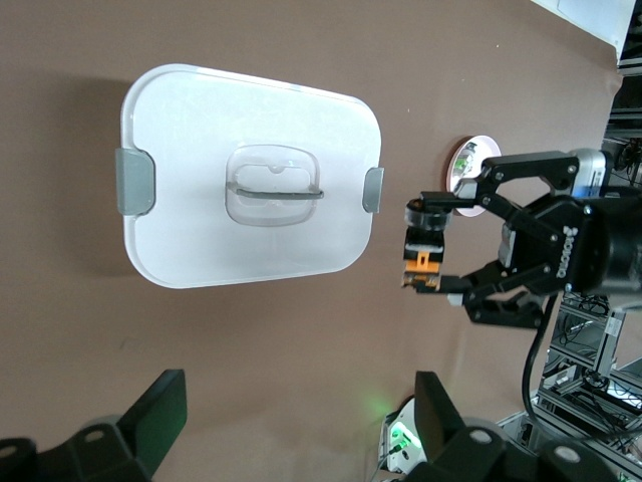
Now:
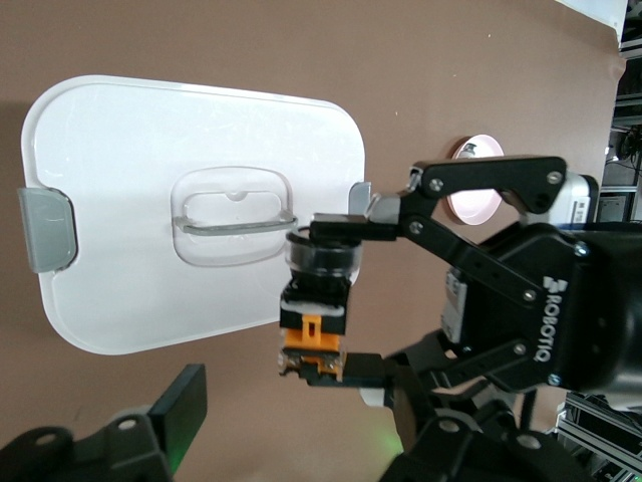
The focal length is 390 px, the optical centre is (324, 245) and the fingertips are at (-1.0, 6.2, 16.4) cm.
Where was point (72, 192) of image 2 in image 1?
[156, 154]
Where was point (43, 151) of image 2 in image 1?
[139, 120]
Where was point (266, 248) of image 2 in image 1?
[295, 214]
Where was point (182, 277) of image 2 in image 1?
[229, 231]
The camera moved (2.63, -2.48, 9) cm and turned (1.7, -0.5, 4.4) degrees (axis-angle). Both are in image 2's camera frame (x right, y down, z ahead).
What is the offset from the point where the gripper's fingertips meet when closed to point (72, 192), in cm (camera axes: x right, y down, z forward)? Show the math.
Same point in image 1: (156, 154)
Lens distortion: small
With the camera's turn undone = (156, 154) rotated by (-1.7, 0.5, -4.4) degrees = (155, 179)
Shift in x = 155 − 72 = 83 px
Pixels from centre = 155 − 324 = -169 px
Depth = (focal length × move right − pixels from centre × move ahead) / shift = (390 × 2.63 − (-169) × 9) / 83 = (1025.7 − (-1521)) / 83 = 2546.7 / 83 = 30.7 cm
Right of the camera ≈ -20.0 cm
Down from the camera ≈ -4.2 cm
Offset = (right, down, depth) − fingertips = (-20.0, -4.2, 30.7) − (-1.0, 6.2, 16.4) = (-19.0, -10.4, 14.3) cm
Between the fingers? no
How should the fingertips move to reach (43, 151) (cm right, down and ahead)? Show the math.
Same point in image 1: (139, 120)
Lens distortion: small
With the camera's turn undone = (139, 120) rotated by (-1.7, 0.5, -4.4) degrees = (136, 147)
Shift in x = 136 − 43 = 93 px
Pixels from centre = 136 − 324 = -188 px
Depth = (focal length × move right − pixels from centre × move ahead) / shift = (390 × 2.63 − (-188) × 9) / 93 = (1025.7 − (-1692)) / 93 = 2717.7 / 93 = 29.2 cm
Right of the camera ≈ -21.3 cm
Down from the camera ≈ -7.1 cm
Offset = (right, down, depth) − fingertips = (-21.3, -7.1, 29.2) − (-1.0, 6.2, 16.4) = (-20.3, -13.3, 12.8) cm
Between the fingers? no
